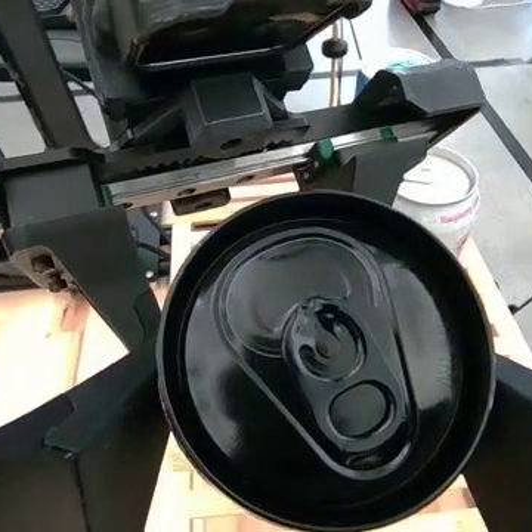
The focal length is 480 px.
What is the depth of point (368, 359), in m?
0.079
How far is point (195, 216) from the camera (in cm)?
43.2
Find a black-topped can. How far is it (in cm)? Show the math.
Location: (324, 353)
Opposite edges: (158, 361), (492, 361)
Apparent span = 492 − 158 = 334 px
True span ≈ 5.6 cm
Depth = focal length × true span ÷ apparent span = 480 × 5.6 ÷ 334 = 8.0 cm
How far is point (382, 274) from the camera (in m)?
0.086
